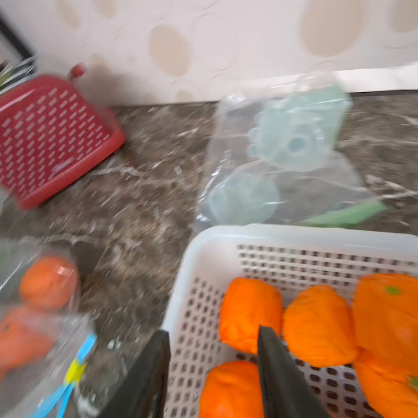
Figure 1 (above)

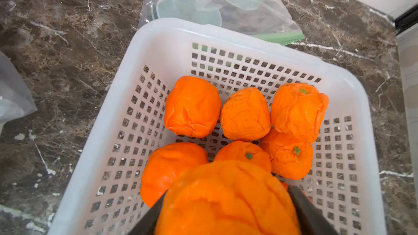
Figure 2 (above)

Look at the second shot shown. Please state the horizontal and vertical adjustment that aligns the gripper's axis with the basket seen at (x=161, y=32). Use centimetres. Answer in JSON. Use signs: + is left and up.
{"left_cm": 7.6, "up_cm": 7.2}
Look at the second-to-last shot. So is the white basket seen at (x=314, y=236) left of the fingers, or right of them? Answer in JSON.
{"estimate": "right"}
